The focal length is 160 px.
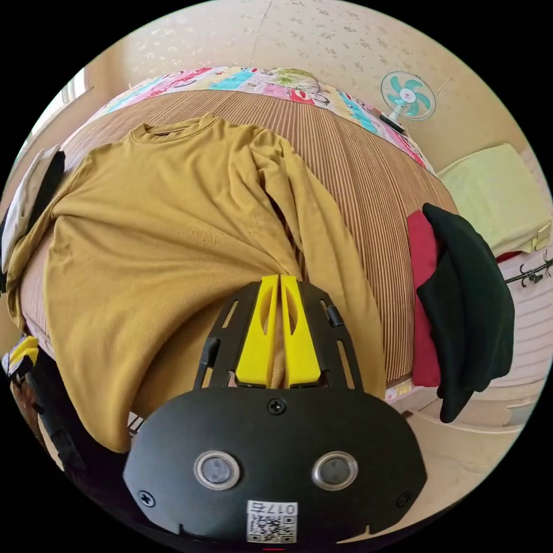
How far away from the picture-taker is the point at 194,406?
4.2 centimetres

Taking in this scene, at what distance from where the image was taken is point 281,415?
42mm

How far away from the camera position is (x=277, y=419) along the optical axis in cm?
4.0

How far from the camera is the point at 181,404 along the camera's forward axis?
0.137ft
